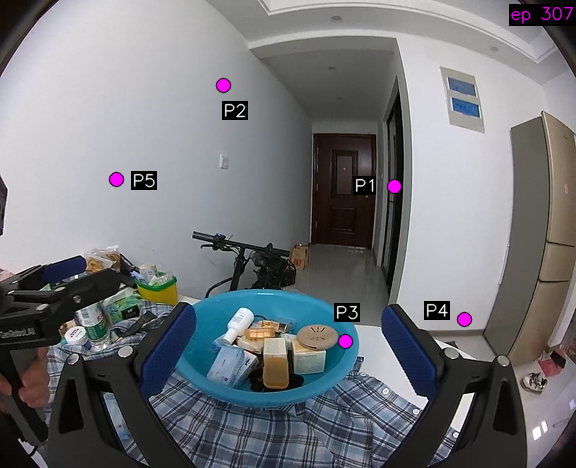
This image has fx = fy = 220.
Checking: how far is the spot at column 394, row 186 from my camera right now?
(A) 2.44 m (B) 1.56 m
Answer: A
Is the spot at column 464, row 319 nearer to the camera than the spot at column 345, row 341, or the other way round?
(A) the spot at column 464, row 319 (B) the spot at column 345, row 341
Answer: B
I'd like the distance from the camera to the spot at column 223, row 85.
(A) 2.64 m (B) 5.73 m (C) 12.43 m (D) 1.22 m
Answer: D
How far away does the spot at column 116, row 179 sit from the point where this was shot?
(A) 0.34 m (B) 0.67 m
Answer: B
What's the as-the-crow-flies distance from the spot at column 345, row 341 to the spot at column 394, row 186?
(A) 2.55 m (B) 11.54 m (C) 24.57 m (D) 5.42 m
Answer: A
